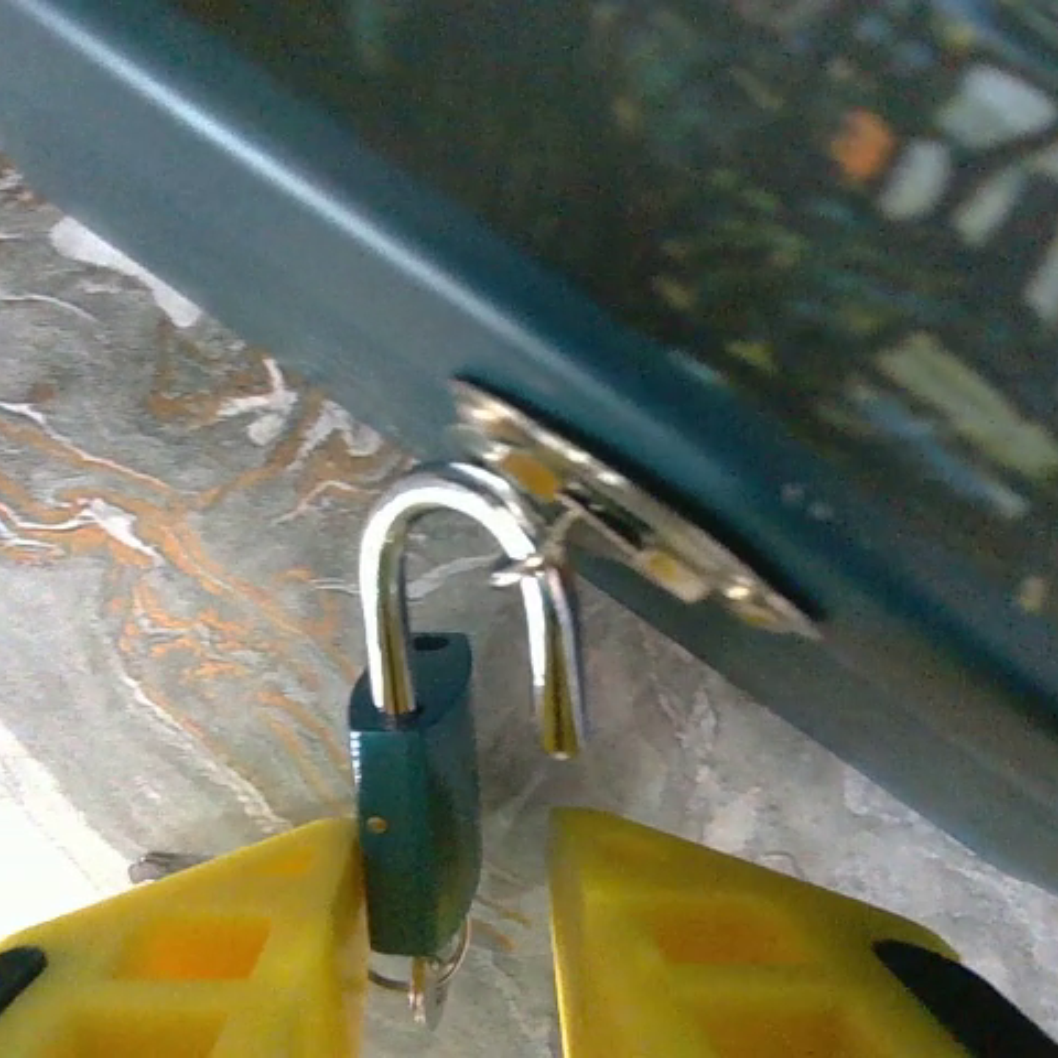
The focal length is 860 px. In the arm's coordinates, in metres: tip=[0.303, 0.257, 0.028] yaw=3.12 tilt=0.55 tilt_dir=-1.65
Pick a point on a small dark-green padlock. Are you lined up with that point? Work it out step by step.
Small dark-green padlock: at (415, 794)
Spot straight below the gripper: (460, 855)
Gap right in the picture ≈ -0.005 m
Gap up in the picture ≈ 0.008 m
Picture right, in the arm's axes = (cos(yaw), sin(yaw)) = (cos(3.12), sin(3.12)) = (-1.000, 0.022)
Picture up, in the arm's axes = (-sin(yaw), cos(yaw)) = (-0.022, -1.000)
Move = gap right × picture right + gap up × picture up = -0.005 × (-1.000, 0.022) + 0.008 × (-0.022, -1.000) = (0.005, -0.008) m
Target = tip + move = (0.303, 0.257) + (0.005, -0.008) = (0.308, 0.249) m
Distance to move = √(0.005² + (-0.008)²) = 0.009 m
Lined up (within 0.02 m)? 0.009 < 0.02, so yes
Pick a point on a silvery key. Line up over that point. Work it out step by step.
Silvery key: at (419, 979)
Spot straight below the gripper: (460, 855)
Gap right in the picture ≈ -0.005 m
Gap up in the picture ≈ -0.013 m
Picture right, in the arm's axes = (cos(yaw), sin(yaw)) = (cos(3.12), sin(3.12)) = (-1.000, 0.022)
Picture up, in the arm's axes = (-sin(yaw), cos(yaw)) = (-0.022, -1.000)
Move = gap right × picture right + gap up × picture up = -0.005 × (-1.000, 0.022) + (-0.013) × (-0.022, -1.000) = (0.005, 0.013) m
Target = tip + move = (0.303, 0.257) + (0.005, 0.013) = (0.308, 0.270) m
Distance to move = √(0.005² + 0.013²) = 0.014 m
Already lined up (within 0.02 m)? 0.014 < 0.02, so yes
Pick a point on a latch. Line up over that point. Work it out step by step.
Latch: at (622, 532)
Spot straight below the gripper: (460, 855)
Gap right in the picture ≈ 0.010 m
Gap up in the picture ≈ 0.031 m
Picture right, in the arm's axes = (cos(yaw), sin(yaw)) = (cos(3.12), sin(3.12)) = (-1.000, 0.022)
Picture up, in the arm's axes = (-sin(yaw), cos(yaw)) = (-0.022, -1.000)
Move = gap right × picture right + gap up × picture up = 0.010 × (-1.000, 0.022) + 0.031 × (-0.022, -1.000) = (-0.011, -0.031) m
Target = tip + move = (0.303, 0.257) + (-0.011, -0.031) = (0.292, 0.226) m
Distance to move = √((-0.011)² + (-0.031)²) = 0.033 m
Already lined up (within 0.02 m)? 0.033 ≥ 0.02, so no
